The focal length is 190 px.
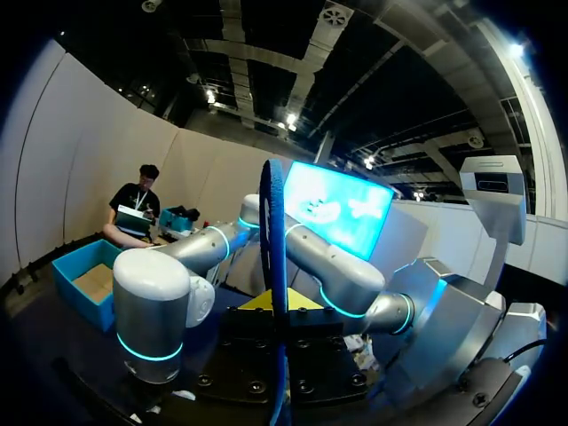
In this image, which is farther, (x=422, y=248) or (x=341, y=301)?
(x=422, y=248)

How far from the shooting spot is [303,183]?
1828 mm

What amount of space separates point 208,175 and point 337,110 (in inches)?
173.41

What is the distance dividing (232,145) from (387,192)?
1936 mm

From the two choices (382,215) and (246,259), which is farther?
(246,259)

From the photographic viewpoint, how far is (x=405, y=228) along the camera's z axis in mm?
2142

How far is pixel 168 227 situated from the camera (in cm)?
170.9

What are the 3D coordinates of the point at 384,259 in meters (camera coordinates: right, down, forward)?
(1.348, 0.556, 2.169)

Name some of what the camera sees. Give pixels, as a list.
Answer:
- insole (276, 231)

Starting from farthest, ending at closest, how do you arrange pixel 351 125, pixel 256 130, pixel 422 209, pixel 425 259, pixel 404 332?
pixel 256 130 > pixel 351 125 > pixel 422 209 > pixel 425 259 > pixel 404 332

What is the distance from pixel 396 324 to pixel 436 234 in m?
2.52

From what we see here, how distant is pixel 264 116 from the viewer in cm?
649.2

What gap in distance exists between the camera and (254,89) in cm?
490.9

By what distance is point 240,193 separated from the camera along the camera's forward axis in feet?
7.50

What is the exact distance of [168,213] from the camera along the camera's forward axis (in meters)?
1.68

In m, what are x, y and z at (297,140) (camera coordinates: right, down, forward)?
(0.618, -3.081, 7.093)

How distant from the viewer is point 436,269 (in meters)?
0.37

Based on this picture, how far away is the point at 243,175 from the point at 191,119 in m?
6.68
